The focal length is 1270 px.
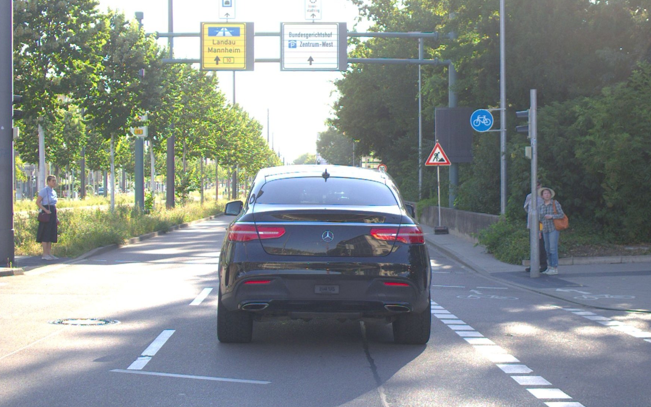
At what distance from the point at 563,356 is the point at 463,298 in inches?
272

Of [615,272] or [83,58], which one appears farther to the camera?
[83,58]

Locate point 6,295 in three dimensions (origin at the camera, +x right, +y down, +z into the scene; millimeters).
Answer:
(-4271, 1227, 17028)

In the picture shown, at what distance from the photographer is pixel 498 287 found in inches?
831

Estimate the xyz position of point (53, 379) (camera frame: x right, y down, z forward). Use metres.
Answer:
(-2.09, 1.34, 9.80)

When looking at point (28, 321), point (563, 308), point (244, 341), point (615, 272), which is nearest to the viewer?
point (244, 341)

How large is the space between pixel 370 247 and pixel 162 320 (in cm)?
425

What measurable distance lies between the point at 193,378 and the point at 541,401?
273cm

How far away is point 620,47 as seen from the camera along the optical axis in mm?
34018

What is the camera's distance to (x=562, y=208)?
78.6 feet

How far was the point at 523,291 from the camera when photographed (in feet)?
67.1

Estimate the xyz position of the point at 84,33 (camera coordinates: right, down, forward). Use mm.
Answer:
(-5396, -3774, 28455)

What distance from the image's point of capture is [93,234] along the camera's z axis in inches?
1163

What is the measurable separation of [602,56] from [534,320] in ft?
66.8

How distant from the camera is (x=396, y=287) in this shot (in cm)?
1076

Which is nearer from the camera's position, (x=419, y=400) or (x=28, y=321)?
(x=419, y=400)

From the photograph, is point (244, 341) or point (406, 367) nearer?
point (406, 367)

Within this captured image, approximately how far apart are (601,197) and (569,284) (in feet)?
27.0

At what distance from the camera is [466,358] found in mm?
11374

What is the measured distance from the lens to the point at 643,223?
27.7 meters

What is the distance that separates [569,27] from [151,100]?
13040mm

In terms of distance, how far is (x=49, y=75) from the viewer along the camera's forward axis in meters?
28.3

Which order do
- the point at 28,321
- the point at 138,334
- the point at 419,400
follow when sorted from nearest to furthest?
the point at 419,400 < the point at 138,334 < the point at 28,321
